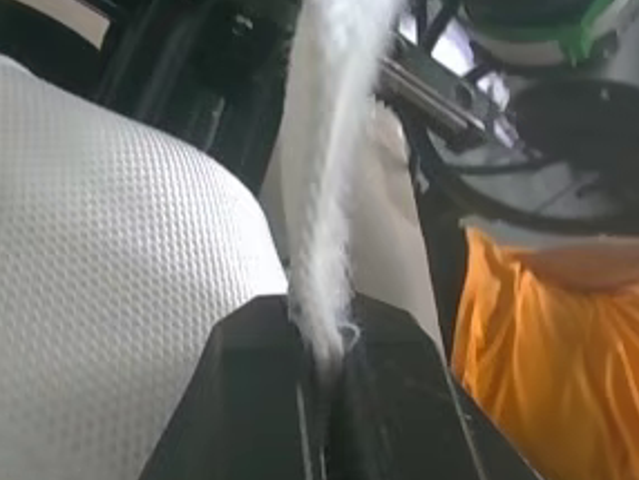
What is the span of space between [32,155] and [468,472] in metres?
0.07

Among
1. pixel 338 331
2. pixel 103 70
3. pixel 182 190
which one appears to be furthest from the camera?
pixel 103 70

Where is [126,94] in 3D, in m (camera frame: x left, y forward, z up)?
(0.036, 0.164, 0.027)

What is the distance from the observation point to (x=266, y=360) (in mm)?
78

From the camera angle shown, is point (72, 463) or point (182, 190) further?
point (182, 190)

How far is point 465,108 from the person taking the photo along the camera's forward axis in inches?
7.48

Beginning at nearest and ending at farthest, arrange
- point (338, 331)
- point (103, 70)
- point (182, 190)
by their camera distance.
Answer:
point (338, 331)
point (182, 190)
point (103, 70)

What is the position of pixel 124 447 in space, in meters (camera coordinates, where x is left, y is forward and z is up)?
(0.020, 0.088, -0.021)

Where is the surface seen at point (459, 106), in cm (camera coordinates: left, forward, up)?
(-2.9, 18.9, 2.8)

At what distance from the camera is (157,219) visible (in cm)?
11.6

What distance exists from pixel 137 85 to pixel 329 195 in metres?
0.10

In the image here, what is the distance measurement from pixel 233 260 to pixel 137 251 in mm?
18

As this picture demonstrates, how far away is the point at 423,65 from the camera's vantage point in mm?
187

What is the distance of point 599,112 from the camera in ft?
1.11

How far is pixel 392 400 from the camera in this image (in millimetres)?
71

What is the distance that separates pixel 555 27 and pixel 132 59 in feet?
0.58

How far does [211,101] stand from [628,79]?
202 millimetres

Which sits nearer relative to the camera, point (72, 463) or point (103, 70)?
point (72, 463)

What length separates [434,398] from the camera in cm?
7.2

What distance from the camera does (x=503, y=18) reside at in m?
0.30

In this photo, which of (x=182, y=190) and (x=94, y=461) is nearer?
(x=94, y=461)

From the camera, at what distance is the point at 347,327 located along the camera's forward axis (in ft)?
0.27

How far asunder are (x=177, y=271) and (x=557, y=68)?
239 millimetres
